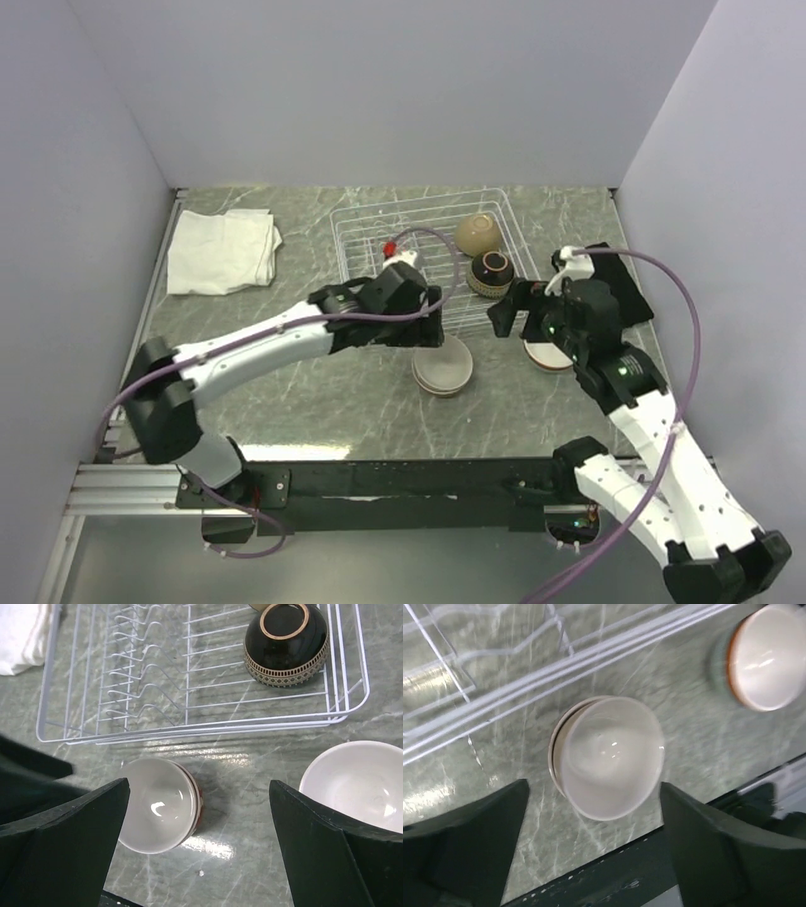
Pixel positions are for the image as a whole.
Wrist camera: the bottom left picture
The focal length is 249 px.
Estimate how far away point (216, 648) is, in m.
0.397
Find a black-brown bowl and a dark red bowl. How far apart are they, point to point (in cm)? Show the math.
Black-brown bowl: pixel (286, 642), depth ≈ 27.8 cm
Dark red bowl: pixel (196, 812), depth ≈ 29.6 cm
Difference in the image plane ≈ 22.0 cm
Depth difference = 29.6 - 27.8 = 1.8 cm
Total distance = sqrt(difference in the image plane^2 + depth difference^2) = sqrt(22.0^2 + 1.8^2) = 22.1 cm
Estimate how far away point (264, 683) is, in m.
0.333
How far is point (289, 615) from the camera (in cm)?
28.0
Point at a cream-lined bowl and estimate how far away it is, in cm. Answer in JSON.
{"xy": [157, 805], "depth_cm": 35.8}
